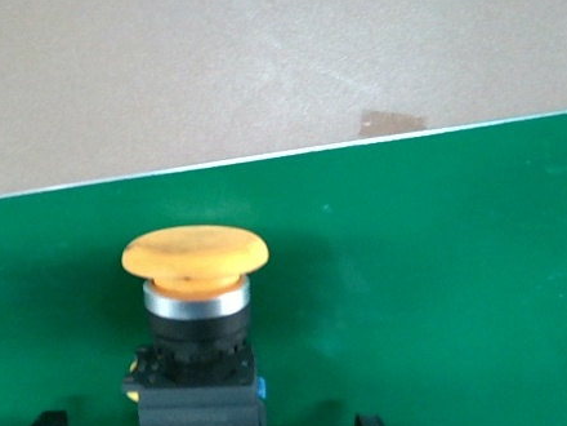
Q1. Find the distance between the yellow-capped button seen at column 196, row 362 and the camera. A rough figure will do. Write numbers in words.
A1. thirteen centimetres

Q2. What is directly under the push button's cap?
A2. a silver metal ring

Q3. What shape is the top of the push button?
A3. a wide, rounded mushroom shape

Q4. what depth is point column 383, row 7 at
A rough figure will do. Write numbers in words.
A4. twenty-two centimetres

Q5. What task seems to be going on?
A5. The gripper seems to be reaching for or positioning itself over a push button.

